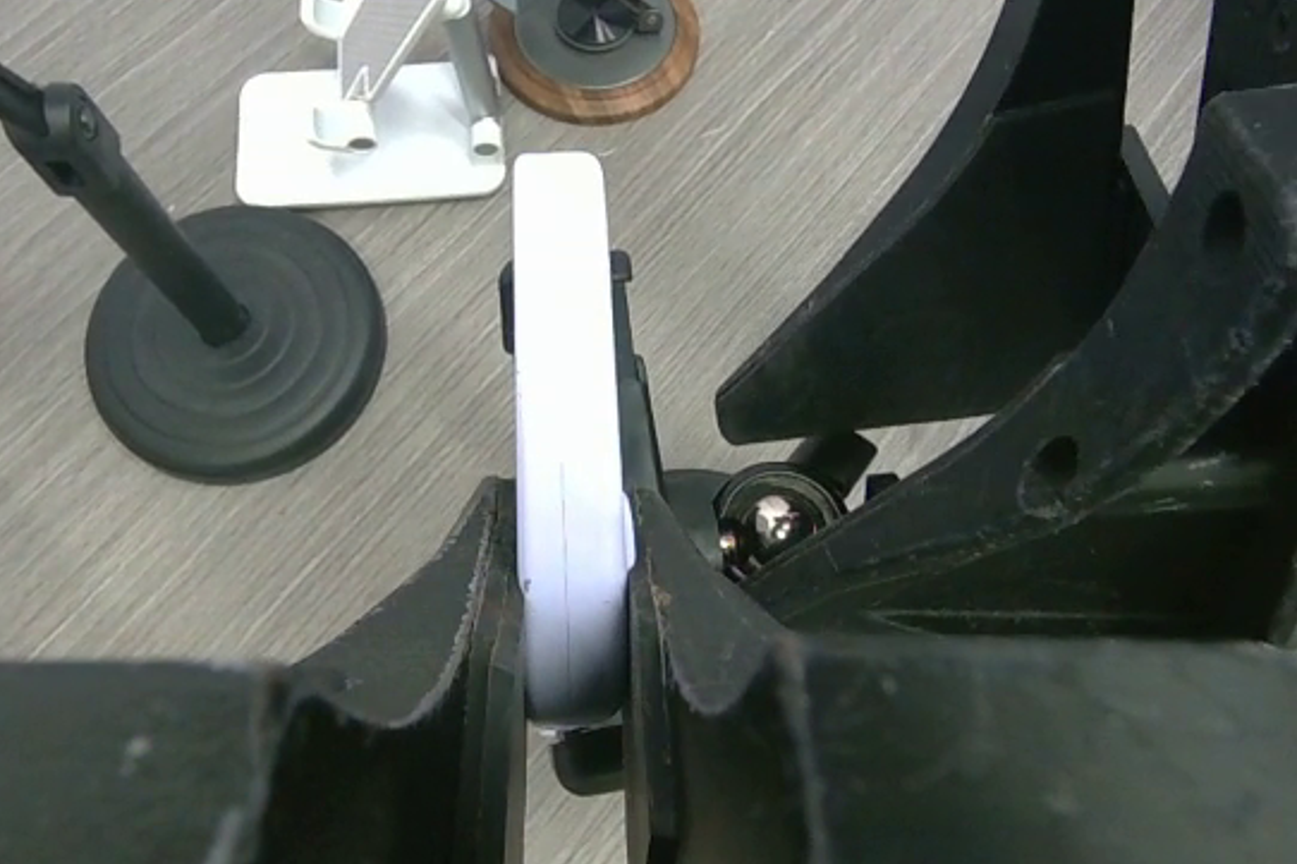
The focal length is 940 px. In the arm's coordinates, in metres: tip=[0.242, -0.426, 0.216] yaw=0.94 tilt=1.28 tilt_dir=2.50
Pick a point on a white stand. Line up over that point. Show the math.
White stand: pixel (575, 510)
Spot straight below the gripper: (574, 505)
Gap right in the picture ≈ -0.001 m
Gap up in the picture ≈ -0.013 m
Picture right, in the arm's axes = (cos(yaw), sin(yaw)) = (cos(0.94), sin(0.94)) = (0.590, 0.808)
Picture up, in the arm's axes = (-sin(yaw), cos(yaw)) = (-0.808, 0.590)
Move = gap right × picture right + gap up × picture up = -0.001 × (0.590, 0.808) + (-0.013) × (-0.808, 0.590) = (0.010, -0.008) m
Goal = tip + move = (0.242, -0.426) + (0.010, -0.008) = (0.252, -0.434) m
Length of the move = √(0.010² + (-0.008)²) = 0.013 m
Already lined up (within 0.02 m)? 0.013 < 0.02, so yes
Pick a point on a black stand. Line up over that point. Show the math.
Black stand: pixel (235, 355)
Spot straight below the gripper: (574, 505)
Gap right in the picture ≈ -0.122 m
Gap up in the picture ≈ 0.106 m
Picture right, in the arm's axes = (cos(yaw), sin(yaw)) = (cos(0.94), sin(0.94)) = (0.590, 0.808)
Picture up, in the arm's axes = (-sin(yaw), cos(yaw)) = (-0.808, 0.590)
Move = gap right × picture right + gap up × picture up = -0.122 × (0.590, 0.808) + 0.106 × (-0.808, 0.590) = (-0.158, -0.036) m
Goal = tip + move = (0.242, -0.426) + (-0.158, -0.036) = (0.084, -0.462) m
Length of the move = √((-0.158)² + (-0.036)²) = 0.162 m
Already lined up (within 0.02 m)? 0.162 ≥ 0.02, so no
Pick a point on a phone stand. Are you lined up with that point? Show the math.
Phone stand: pixel (410, 135)
Spot straight below the gripper: (574, 505)
Gap right in the picture ≈ -0.066 m
Gap up in the picture ≈ 0.208 m
Picture right, in the arm's axes = (cos(yaw), sin(yaw)) = (cos(0.94), sin(0.94)) = (0.590, 0.808)
Picture up, in the arm's axes = (-sin(yaw), cos(yaw)) = (-0.808, 0.590)
Move = gap right × picture right + gap up × picture up = -0.066 × (0.590, 0.808) + 0.208 × (-0.808, 0.590) = (-0.207, 0.069) m
Goal = tip + move = (0.242, -0.426) + (-0.207, 0.069) = (0.035, -0.357) m
Length of the move = √((-0.207)² + 0.069²) = 0.218 m
Lined up (within 0.02 m)? 0.218 ≥ 0.02, so no
